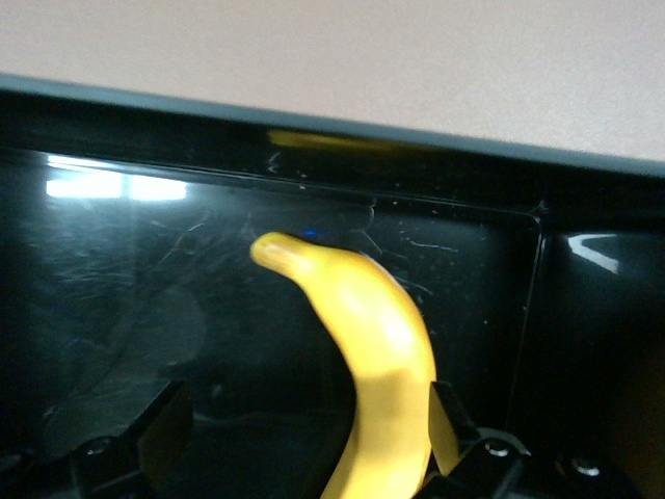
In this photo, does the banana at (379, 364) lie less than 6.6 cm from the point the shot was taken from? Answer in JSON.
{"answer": false}

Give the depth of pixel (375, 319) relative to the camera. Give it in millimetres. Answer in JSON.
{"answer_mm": 160}

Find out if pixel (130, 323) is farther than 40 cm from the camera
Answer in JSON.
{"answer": false}

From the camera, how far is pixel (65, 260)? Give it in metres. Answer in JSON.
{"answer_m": 0.192}

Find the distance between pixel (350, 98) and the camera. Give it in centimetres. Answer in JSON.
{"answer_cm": 19.0}

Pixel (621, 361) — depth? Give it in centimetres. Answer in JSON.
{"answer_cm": 15.4}

